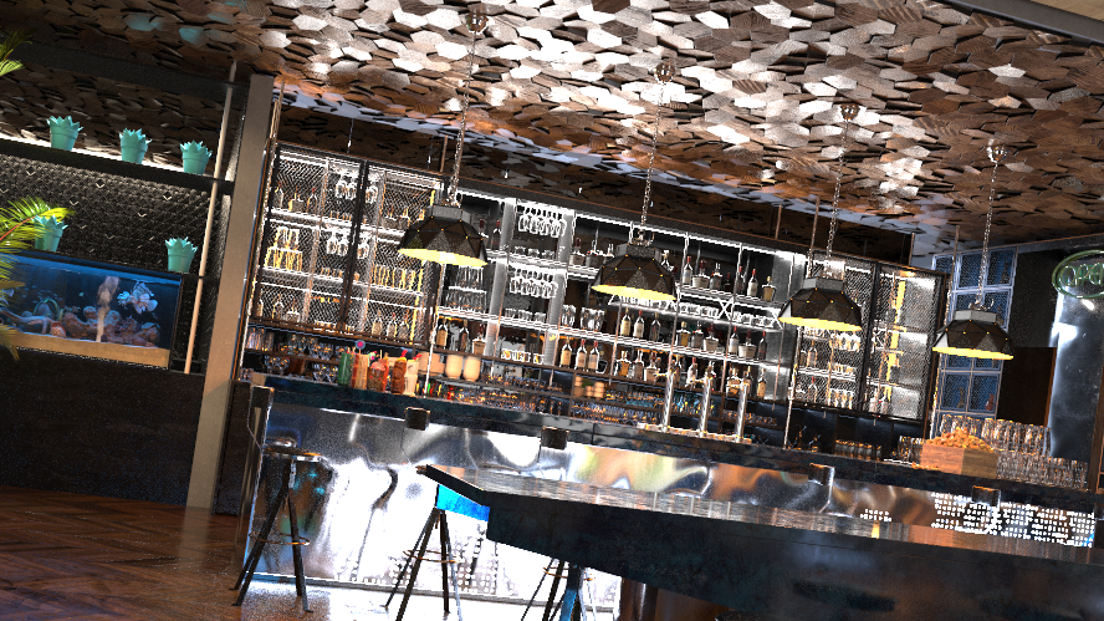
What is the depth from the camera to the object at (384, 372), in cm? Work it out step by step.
Edge pixels: (384, 351), (382, 392)
Physical span parallel to the image plane ≈ 26.0 cm
Span in pixels = √((384 − 382)² + (392 − 351)²) = 41 px
Focal length ≈ 1100 px
Distance from the camera = focal length × physical span / span in pixels = 1100 × 26.0 / 41 = 697.6 cm
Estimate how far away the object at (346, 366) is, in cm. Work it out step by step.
Edge pixels: (346, 350), (343, 386)
Physical span parallel to the image plane ≈ 22.0 cm
Span in pixels = √((346 − 343)² + (386 − 350)²) = 36 px
Distance from the camera = focal length × physical span / span in pixels = 1100 × 22.0 / 36 = 672.2 cm
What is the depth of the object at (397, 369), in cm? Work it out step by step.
Edge pixels: (402, 351), (398, 393)
Physical span parallel to the image plane ≈ 26.7 cm
Span in pixels = √((402 − 398)² + (393 − 351)²) = 42 px
Distance from the camera = focal length × physical span / span in pixels = 1100 × 26.7 / 42 = 699.3 cm
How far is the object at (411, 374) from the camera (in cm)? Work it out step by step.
Edge pixels: (417, 356), (411, 395)
Physical span parallel to the image plane ≈ 24.2 cm
Span in pixels = √((417 − 411)² + (395 − 356)²) = 39 px
Distance from the camera = focal length × physical span / span in pixels = 1100 × 24.2 / 39 = 682.6 cm
